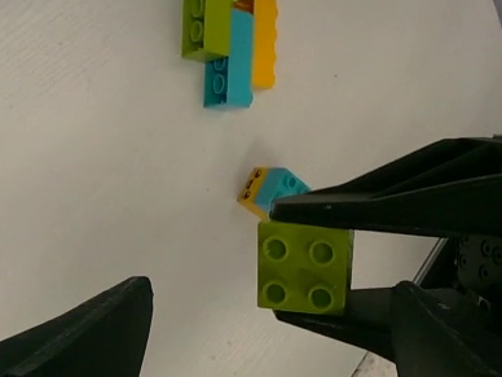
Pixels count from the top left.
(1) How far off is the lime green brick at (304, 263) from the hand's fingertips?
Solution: approx. 24 millimeters
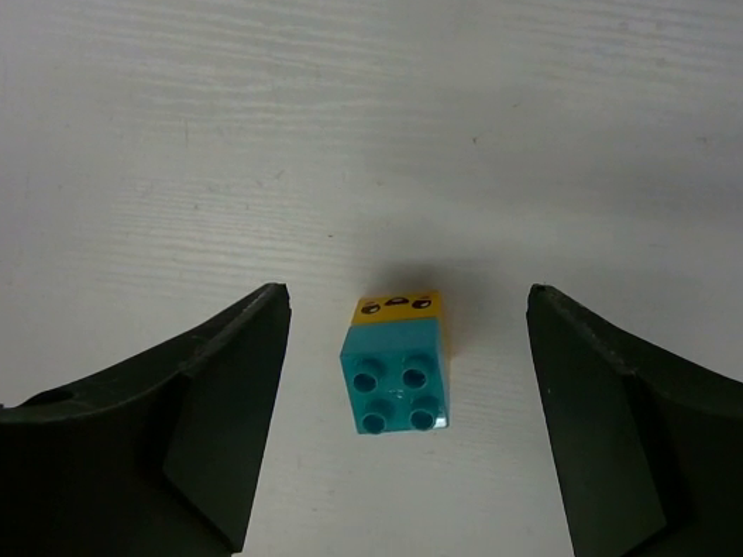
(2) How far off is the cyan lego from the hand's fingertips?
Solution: approx. 36 millimeters
